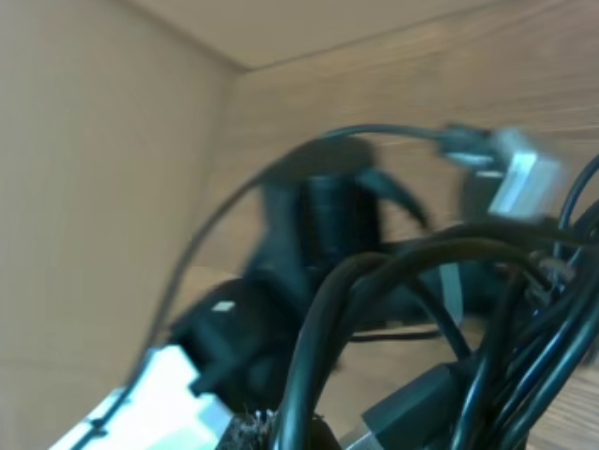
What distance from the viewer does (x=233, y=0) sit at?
2.694 ft

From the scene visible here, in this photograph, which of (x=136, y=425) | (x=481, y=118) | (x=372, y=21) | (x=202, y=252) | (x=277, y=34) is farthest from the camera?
(x=202, y=252)

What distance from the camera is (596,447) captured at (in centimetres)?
43.6

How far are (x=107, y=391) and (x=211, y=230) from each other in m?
0.34

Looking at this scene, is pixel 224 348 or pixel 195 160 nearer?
pixel 224 348

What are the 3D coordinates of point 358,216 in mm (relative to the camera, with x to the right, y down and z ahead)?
(32, -4, 302)

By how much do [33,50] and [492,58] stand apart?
68.1 centimetres

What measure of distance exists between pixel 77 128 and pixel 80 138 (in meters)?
0.02

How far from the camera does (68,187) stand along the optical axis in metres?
0.91

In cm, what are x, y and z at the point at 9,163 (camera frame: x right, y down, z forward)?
(-45.3, -9.5, 85.4)

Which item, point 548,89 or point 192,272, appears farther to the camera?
point 192,272

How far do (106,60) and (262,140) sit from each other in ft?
0.97

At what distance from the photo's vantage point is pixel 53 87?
0.88 meters

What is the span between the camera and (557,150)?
533 mm

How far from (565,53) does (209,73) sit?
673 millimetres

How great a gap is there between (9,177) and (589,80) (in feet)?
2.63

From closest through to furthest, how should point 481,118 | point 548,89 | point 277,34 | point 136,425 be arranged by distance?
point 136,425, point 548,89, point 481,118, point 277,34

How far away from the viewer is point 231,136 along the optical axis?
1.03m

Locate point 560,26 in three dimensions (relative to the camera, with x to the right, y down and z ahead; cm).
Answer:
(26.7, -20.2, 56.7)

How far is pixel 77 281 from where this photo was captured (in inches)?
36.76

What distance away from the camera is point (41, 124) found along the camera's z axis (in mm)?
878

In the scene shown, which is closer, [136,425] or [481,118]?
[136,425]

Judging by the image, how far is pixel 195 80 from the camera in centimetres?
103.8
